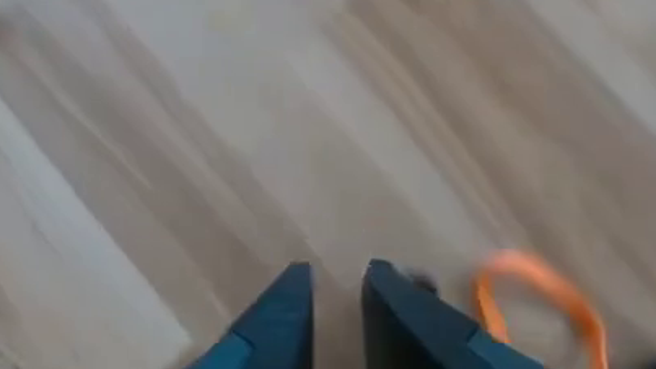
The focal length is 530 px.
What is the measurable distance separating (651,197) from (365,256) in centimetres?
9.5

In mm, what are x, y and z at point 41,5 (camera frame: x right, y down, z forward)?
(-108, -67, 192)

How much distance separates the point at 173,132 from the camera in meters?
0.186

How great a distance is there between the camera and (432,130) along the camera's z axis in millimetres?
183

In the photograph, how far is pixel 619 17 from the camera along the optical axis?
0.184 meters

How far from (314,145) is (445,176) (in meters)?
0.045

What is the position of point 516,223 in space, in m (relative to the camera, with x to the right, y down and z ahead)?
(0.062, 0.013, 0.180)

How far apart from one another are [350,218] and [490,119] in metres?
0.058

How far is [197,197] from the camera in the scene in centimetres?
18.4

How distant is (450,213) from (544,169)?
34mm

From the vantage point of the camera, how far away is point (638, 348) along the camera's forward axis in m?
0.175

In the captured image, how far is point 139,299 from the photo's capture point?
18.2cm

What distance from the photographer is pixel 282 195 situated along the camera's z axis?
0.601ft

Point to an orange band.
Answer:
[541,306]

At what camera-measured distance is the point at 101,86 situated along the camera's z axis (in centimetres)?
18.8
